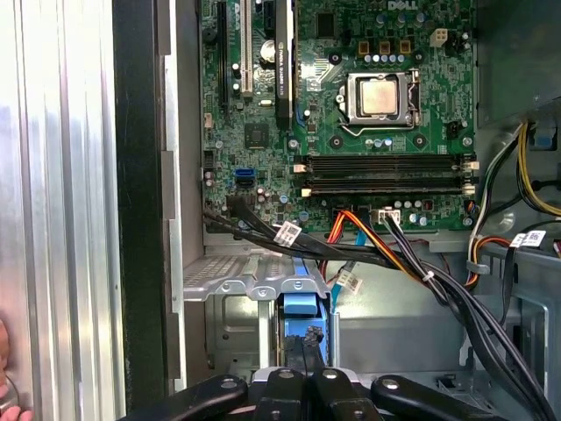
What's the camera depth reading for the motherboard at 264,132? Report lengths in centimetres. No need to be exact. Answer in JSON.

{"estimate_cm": 31}

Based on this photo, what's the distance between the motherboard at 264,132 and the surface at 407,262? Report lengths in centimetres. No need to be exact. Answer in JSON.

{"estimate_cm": 16}

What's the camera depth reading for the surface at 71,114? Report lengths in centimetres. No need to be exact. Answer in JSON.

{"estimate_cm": 33}

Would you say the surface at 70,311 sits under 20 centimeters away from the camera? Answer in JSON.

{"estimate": false}

